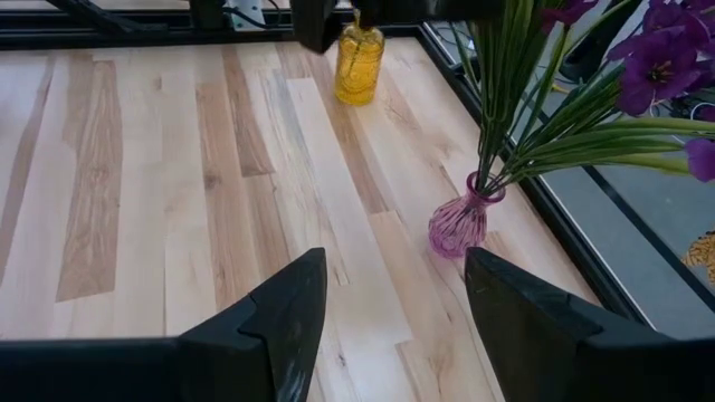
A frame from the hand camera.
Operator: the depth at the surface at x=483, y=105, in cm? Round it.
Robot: The surface at x=483, y=105 sits about 27cm away.
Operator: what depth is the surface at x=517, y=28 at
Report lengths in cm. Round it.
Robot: 22cm from the camera.
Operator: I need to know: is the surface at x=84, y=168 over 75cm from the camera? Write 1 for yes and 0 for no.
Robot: 0
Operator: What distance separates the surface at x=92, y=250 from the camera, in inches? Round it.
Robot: Approximately 14in.
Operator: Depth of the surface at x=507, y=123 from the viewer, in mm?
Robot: Roughly 269mm from the viewpoint.
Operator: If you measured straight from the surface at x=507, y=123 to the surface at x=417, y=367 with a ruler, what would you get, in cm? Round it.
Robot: Somewhere around 23cm.
